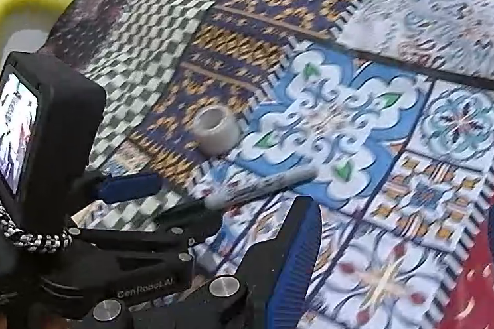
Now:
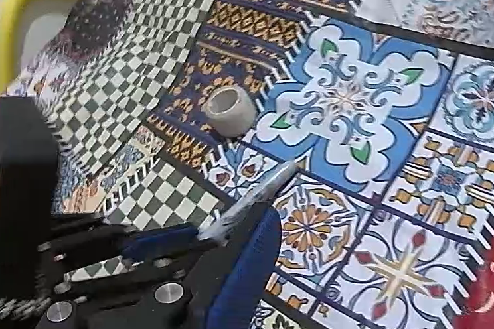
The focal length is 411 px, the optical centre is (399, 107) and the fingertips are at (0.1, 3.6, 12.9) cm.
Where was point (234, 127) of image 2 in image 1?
[219, 145]
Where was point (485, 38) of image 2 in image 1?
[459, 64]
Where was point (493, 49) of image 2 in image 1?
[467, 75]
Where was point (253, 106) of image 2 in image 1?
[236, 126]
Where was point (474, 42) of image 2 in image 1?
[449, 68]
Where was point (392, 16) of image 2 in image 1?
[372, 43]
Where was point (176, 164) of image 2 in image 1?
[161, 179]
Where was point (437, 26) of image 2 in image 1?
[415, 54]
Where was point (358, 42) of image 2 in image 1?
[340, 67]
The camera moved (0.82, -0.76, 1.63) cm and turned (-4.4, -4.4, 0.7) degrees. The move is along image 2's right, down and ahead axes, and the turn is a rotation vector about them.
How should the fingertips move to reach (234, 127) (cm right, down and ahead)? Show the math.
Match in image 1: (219, 145)
Lens distortion: too large to triangulate
Depth by eye ≈ 29.5 cm
Right of the camera ≈ -12.6 cm
Down from the camera ≈ 1.5 cm
Offset = (right, down, depth) - fingertips = (-12.6, 1.5, 29.5) - (0.1, 3.6, 12.9) = (-12.7, -2.1, 16.6) cm
Between the fingers? no
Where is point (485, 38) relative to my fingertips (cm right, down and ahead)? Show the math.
Match in image 1: (459, 64)
Lens distortion: small
Corrected for the turn = (459, 64) rotated by (4.4, 4.4, -0.7) degrees = (492, 30)
Disparity in y = 30 - 38 = -8 px, too small to triangulate
Depth by eye ≈ 29.7 cm
Right of the camera ≈ 6.3 cm
Down from the camera ≈ -5.2 cm
Offset = (right, down, depth) - fingertips = (6.3, -5.2, 29.7) - (0.1, 3.6, 12.9) = (6.2, -8.8, 16.8) cm
Between the fingers? no
